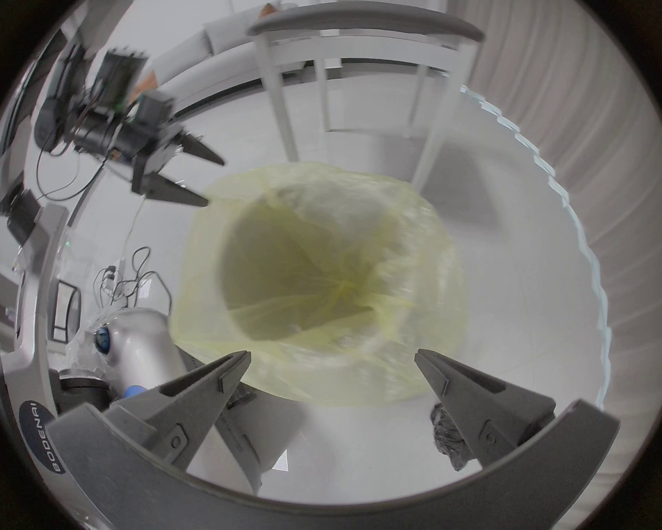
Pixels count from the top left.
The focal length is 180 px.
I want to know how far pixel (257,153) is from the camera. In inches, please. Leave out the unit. 25.3
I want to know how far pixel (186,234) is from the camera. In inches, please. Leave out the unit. 20.6
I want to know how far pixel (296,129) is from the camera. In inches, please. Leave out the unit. 27.1
